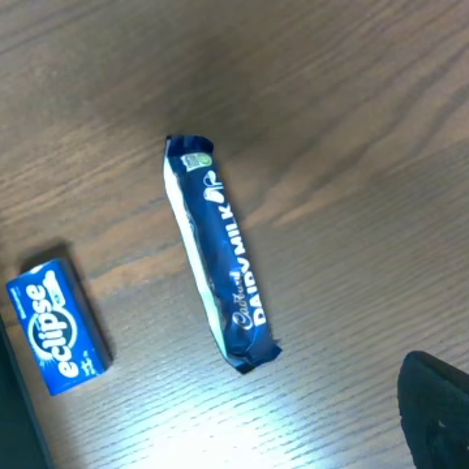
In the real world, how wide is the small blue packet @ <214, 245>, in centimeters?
3.6 cm
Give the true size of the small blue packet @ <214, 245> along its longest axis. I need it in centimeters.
14.5 cm
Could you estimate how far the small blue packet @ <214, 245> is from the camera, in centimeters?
25.0 cm
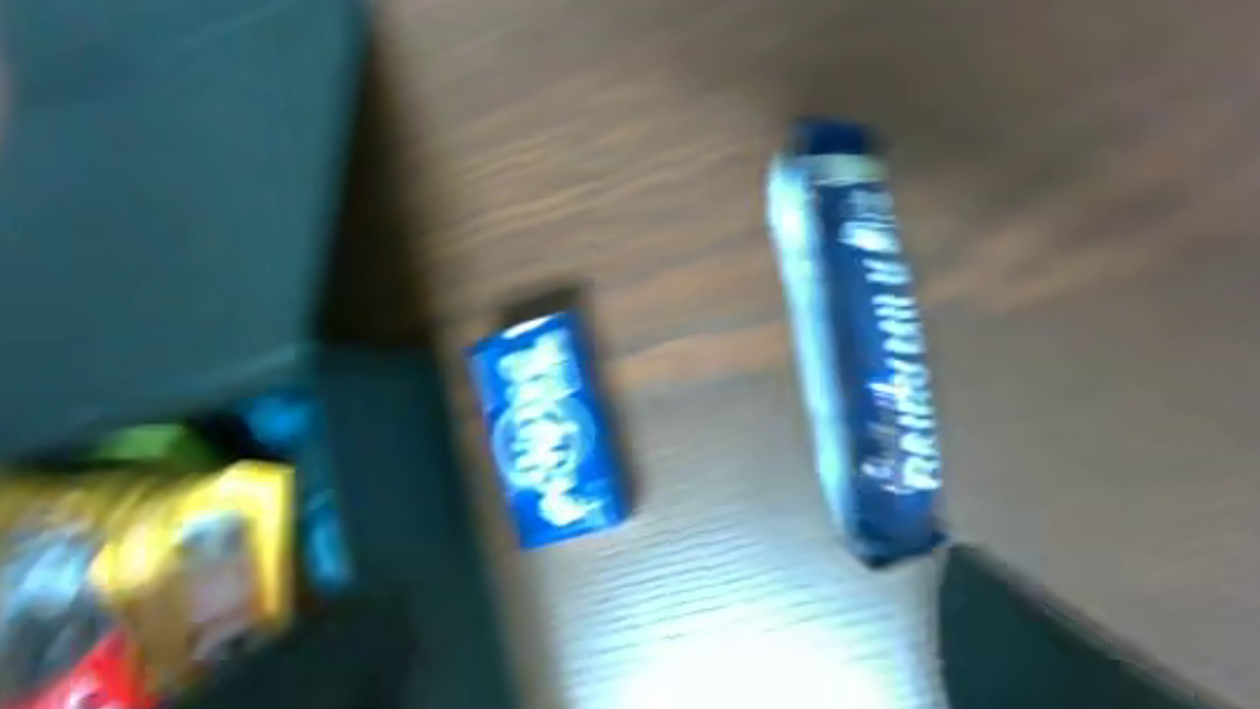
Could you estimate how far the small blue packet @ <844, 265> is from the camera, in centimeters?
24.1 cm
